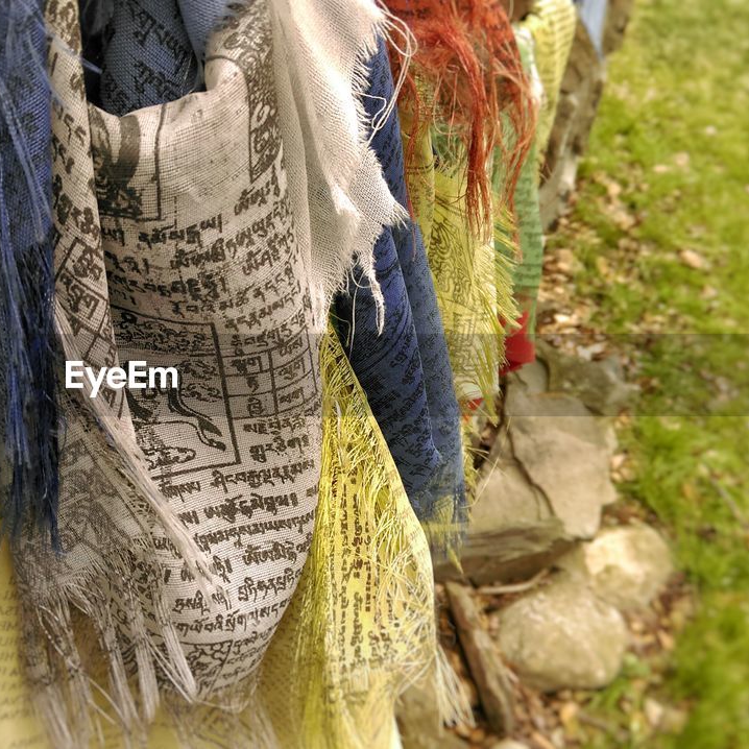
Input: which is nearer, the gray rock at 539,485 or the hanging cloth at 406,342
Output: The hanging cloth.
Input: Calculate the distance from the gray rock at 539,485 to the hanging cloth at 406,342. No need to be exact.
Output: 64 cm.
